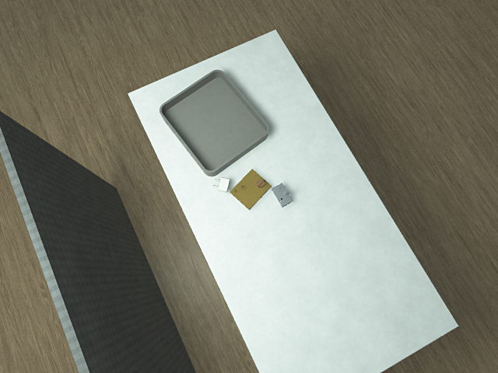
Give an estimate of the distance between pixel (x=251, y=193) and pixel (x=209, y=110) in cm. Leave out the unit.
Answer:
29.2
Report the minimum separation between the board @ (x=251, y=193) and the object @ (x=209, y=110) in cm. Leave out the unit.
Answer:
5.0
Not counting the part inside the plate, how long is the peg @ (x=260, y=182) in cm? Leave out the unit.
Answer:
1.0
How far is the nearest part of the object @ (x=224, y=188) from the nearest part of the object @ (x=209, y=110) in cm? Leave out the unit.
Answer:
1.2
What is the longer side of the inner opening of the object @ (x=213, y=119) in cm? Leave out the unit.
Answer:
25.3
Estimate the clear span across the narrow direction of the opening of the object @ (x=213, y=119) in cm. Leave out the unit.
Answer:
22.1
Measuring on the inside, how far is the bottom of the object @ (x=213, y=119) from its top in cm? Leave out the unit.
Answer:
3.6
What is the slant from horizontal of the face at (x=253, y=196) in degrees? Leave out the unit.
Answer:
1
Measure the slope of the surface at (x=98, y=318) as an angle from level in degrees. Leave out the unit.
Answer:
90
